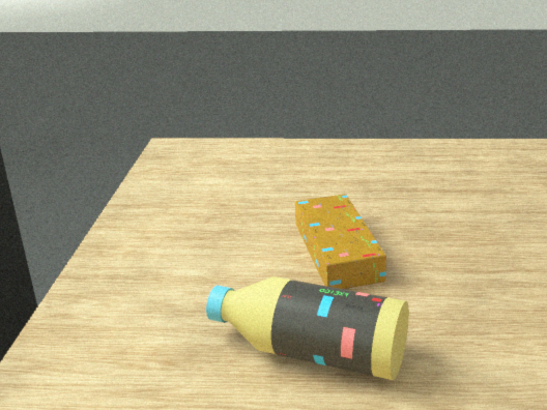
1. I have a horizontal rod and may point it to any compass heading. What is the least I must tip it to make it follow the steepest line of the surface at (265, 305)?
about 40 deg
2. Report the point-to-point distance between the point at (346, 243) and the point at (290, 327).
about 0.154 meters
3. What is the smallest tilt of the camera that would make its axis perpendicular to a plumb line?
about 28 deg
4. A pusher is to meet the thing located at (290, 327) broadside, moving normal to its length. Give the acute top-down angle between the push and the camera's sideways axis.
about 66 deg
